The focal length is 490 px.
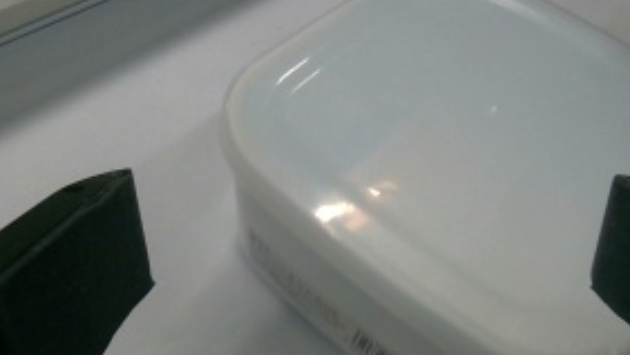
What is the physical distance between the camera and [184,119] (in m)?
0.202

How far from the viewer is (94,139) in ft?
0.625

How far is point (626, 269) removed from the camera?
0.252 ft

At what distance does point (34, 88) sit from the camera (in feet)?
0.664

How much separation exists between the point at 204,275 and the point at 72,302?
0.297ft

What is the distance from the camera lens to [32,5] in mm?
212

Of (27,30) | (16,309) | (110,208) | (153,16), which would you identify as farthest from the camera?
(153,16)

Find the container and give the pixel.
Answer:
(465, 137)

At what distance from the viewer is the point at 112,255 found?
8.3 centimetres

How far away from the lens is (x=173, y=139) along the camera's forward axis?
0.195 meters

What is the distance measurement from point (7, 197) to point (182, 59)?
0.092 metres

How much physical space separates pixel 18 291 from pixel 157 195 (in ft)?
0.387

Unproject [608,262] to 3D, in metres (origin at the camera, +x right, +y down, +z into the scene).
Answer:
(0.051, 0.015, 0.081)

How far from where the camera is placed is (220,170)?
0.620 feet

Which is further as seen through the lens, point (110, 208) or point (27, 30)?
point (27, 30)

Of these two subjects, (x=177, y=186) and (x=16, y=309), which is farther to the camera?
(x=177, y=186)

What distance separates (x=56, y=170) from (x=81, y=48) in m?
0.067

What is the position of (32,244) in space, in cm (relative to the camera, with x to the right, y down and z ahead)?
(-3.8, 0.9, 6.7)
